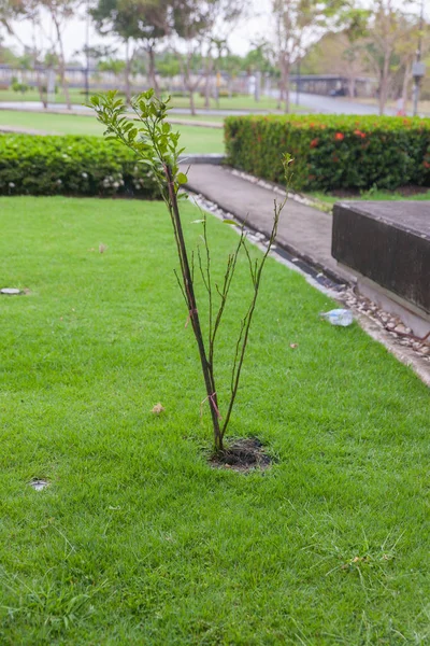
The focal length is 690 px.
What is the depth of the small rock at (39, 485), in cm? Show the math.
Edge pixels: (30, 484), (48, 484)
Actual span ≈ 6.5 cm
Span in the image = 48 − 30 = 18 px
Depth = focal length × actual span ÷ span in the image = 690 × 6.5 ÷ 18 = 249.2 cm
